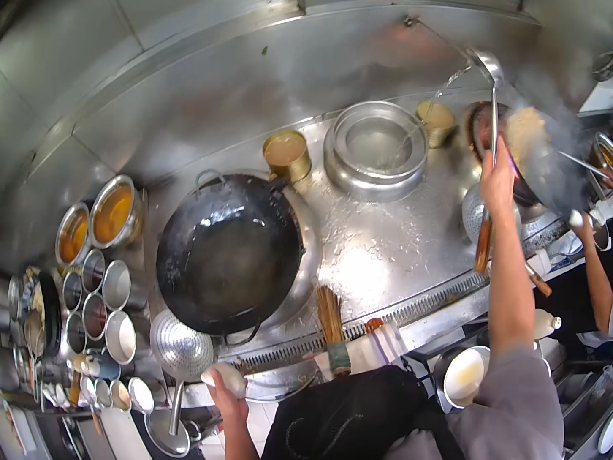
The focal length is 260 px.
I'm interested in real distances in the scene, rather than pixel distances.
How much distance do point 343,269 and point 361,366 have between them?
306 mm

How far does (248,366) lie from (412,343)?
0.507 meters

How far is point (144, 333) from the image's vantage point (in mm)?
729

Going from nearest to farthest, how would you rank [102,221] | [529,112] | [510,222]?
[510,222], [529,112], [102,221]

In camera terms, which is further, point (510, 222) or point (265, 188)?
point (265, 188)

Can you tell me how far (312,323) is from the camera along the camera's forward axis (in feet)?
2.498

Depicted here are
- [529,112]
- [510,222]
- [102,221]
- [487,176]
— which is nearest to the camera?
[510,222]

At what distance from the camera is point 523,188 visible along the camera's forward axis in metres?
0.568

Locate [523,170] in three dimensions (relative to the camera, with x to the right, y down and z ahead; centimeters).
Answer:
(72.7, -20.6, 63.3)

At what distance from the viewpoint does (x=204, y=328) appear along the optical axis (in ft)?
2.042

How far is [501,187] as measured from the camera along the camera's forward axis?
1.193 ft

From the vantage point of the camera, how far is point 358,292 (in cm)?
78.3

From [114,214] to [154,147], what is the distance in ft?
1.086

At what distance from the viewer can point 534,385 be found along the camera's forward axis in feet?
0.530

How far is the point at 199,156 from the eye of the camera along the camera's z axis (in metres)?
0.957

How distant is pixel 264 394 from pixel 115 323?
1.850ft

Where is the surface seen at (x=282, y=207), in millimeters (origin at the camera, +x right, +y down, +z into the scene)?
(-67, -63, 728)

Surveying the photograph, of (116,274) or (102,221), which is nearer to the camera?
(116,274)

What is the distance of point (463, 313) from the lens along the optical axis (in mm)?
661

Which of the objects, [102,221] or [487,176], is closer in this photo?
[487,176]

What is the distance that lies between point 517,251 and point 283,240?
0.570 m

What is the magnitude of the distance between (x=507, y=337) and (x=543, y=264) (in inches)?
25.05

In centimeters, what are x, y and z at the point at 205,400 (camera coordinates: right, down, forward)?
(-33.2, 53.2, 64.4)
